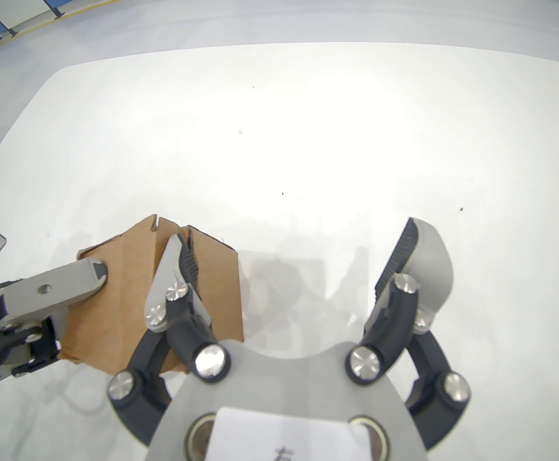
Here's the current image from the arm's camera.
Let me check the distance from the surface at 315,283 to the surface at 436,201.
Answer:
about 0.142 m
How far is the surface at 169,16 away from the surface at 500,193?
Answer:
about 2.934 m
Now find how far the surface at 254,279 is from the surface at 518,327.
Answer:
about 0.221 m
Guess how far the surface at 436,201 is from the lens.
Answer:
about 0.202 m
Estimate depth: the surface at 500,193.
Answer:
about 0.197 m
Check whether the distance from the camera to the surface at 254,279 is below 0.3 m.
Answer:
yes
